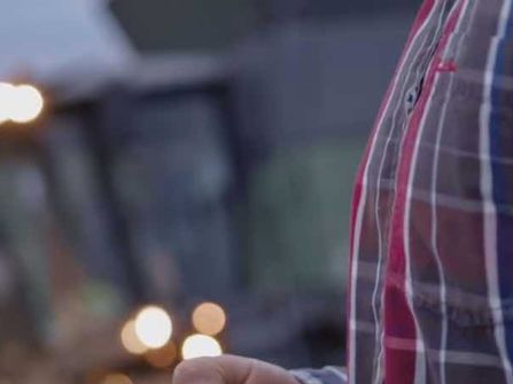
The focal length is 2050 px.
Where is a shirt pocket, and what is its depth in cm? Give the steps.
Position in the image: (486, 208)
Edges: (474, 72), (492, 322)
Size in pixels = sqrt((492 - 474)^2 + (322 - 72)^2) = 251 px
True size: about 13.3 cm
Depth = focal length * true size / size in pixels = 2050 * 13.3 / 251 = 108.6 cm
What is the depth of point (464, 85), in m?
1.101
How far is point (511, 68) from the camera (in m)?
1.074
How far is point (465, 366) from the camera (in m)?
1.101
